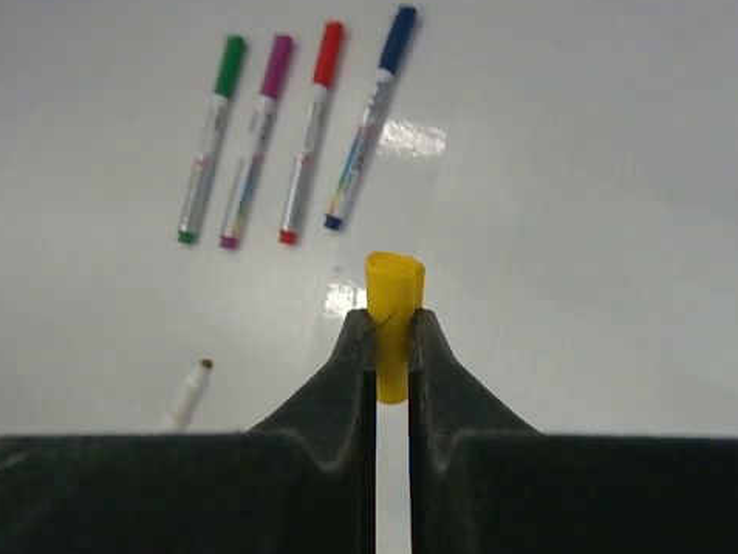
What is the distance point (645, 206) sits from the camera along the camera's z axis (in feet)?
0.99

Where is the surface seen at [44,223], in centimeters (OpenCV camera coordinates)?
(-23.6, -3.9, 45.0)

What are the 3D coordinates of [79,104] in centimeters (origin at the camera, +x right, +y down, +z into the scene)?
(-21.4, -12.8, 45.4)

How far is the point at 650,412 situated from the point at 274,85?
288mm

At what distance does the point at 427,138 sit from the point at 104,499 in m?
0.33

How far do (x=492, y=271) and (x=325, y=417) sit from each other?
25.4cm

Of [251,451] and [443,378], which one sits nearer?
[251,451]

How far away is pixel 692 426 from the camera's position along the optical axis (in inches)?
11.11

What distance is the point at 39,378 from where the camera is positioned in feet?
1.42

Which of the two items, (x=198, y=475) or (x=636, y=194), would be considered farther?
(x=636, y=194)

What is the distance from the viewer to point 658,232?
11.74 inches

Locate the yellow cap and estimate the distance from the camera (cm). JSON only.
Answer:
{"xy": [393, 290], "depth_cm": 13.2}

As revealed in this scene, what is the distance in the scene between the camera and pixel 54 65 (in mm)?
469

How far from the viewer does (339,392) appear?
94 millimetres

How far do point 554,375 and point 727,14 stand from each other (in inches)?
8.14

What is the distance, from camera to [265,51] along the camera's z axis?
0.40m

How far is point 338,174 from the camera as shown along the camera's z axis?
369 millimetres

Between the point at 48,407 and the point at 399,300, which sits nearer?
the point at 399,300
